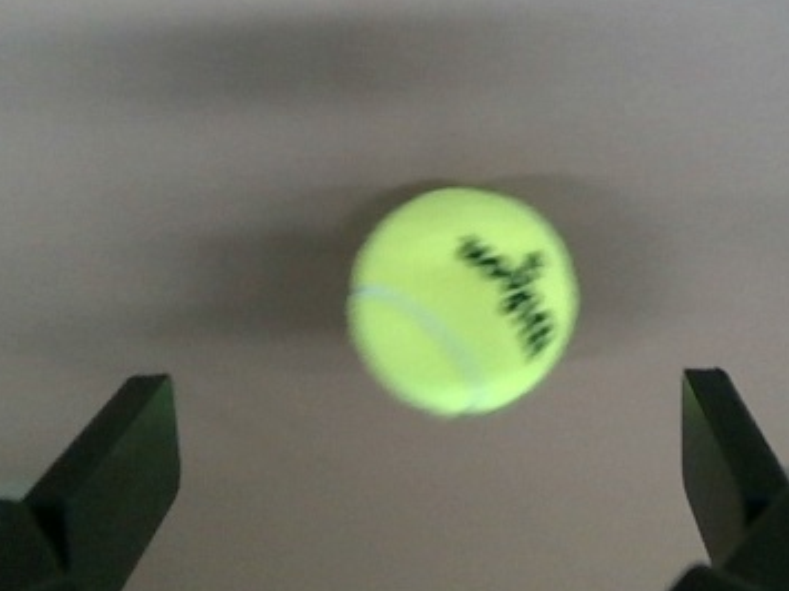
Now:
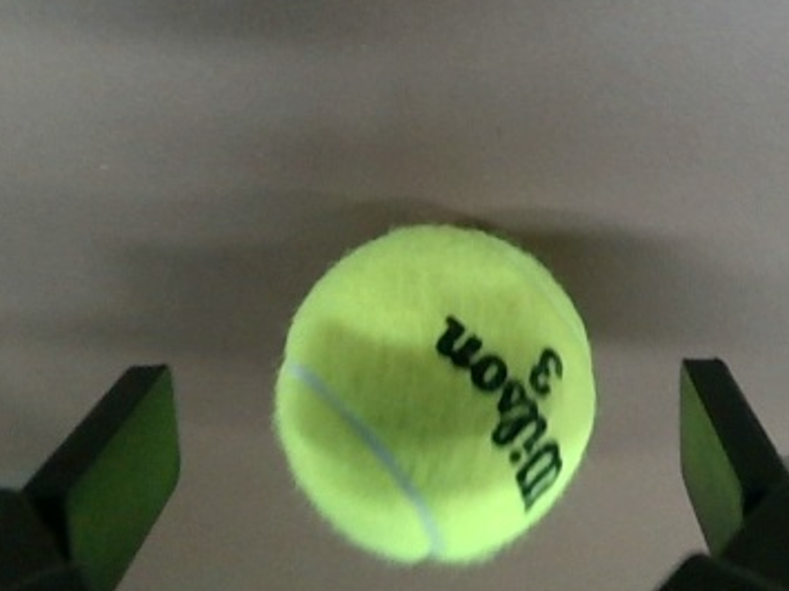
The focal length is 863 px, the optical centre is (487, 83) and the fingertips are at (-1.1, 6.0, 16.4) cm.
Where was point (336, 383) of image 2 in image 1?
[393, 291]
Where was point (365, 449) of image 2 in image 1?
[419, 330]
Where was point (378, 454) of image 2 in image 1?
[428, 331]
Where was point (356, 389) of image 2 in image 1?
[407, 292]
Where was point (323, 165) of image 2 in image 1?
[352, 170]
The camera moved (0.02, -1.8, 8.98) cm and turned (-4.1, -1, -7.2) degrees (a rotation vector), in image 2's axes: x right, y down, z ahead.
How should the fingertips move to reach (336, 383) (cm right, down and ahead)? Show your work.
In image 1: (393, 291)
Lens distortion: small
Without the rotation = (393, 291) rotated by (4.1, 1, 7.2) degrees = (388, 214)
Disparity in y = 214 − 383 = -169 px
Pixels from centre = 214 − 83 = 131 px
Depth = (focal length × move down − pixels from centre × move ahead) / disparity = (863 × (-1.8) − 131 × 8.98) / (-169) = (-1553.4 − 1176.38) / (-169) = -2729.78 / (-169) = 16.2 cm
Right of the camera = (x − centre x) × depth / focal length = (336 − 487) × 16.2 / 863 = -2.8 cm
Down from the camera = (y − centre y) × depth / focal length = (383 − 83) × 16.2 / 863 = 5.6 cm
Offset = (right, down, depth) − fingertips = (-2.8, 5.6, 16.2) − (-1.1, 6.0, 16.4) = (-1.7, -0.4, -0.2) cm
Between the fingers? yes
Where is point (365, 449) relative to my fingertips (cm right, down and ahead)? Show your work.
In image 1: (419, 330)
Lens distortion: small
Without the rotation = (419, 330) rotated by (4.1, 1, 7.2) degrees = (409, 255)
Disparity in y = 255 − 449 = -194 px
Pixels from centre = 255 − 83 = 172 px
Depth = (focal length × move down − pixels from centre × move ahead) / disparity = (863 × (-1.8) − 172 × 8.98) / (-194) = (-1553.4 − 1544.56) / (-194) = -3097.96 / (-194) = 16.0 cm
Right of the camera = (x − centre x) × depth / focal length = (365 − 487) × 16.0 / 863 = -2.3 cm
Down from the camera = (y − centre y) × depth / focal length = (449 − 83) × 16.0 / 863 = 6.8 cm
Offset = (right, down, depth) − fingertips = (-2.3, 6.8, 16.0) − (-1.1, 6.0, 16.4) = (-1.2, 0.8, -0.4) cm
Between the fingers? yes
